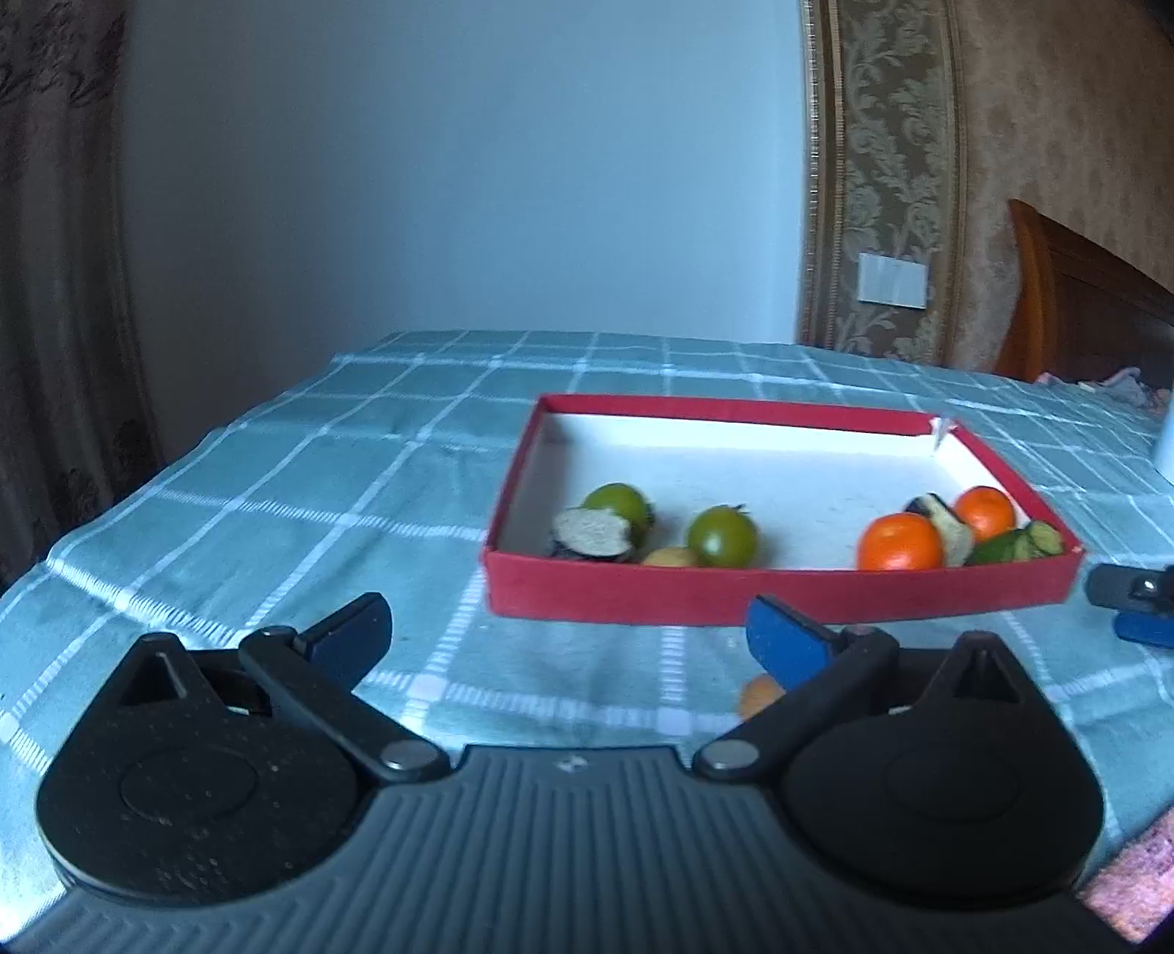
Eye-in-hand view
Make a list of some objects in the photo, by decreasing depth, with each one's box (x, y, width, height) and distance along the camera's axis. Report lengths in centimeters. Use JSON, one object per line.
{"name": "white light switch", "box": [858, 252, 70, 57], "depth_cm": 84.4}
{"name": "patterned curtain", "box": [800, 0, 166, 364], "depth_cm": 74.7}
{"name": "green tomato", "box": [580, 483, 74, 63], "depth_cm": 24.7}
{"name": "green tomato", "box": [687, 505, 72, 63], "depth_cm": 22.7}
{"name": "red box lid", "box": [483, 395, 601, 231], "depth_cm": 21.1}
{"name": "green cucumber piece", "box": [967, 530, 65, 36], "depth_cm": 20.1}

